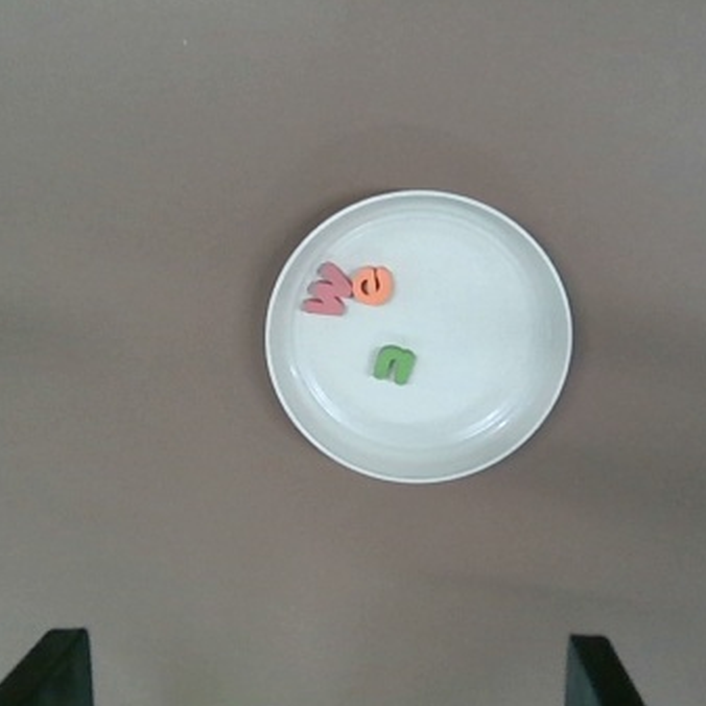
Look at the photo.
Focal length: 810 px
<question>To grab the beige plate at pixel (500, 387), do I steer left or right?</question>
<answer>From what I can see, right.</answer>
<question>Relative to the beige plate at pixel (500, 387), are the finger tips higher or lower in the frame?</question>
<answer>The finger tips are lower in the frame.</answer>
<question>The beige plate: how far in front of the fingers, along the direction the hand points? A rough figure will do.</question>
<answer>0.39 m or so.</answer>
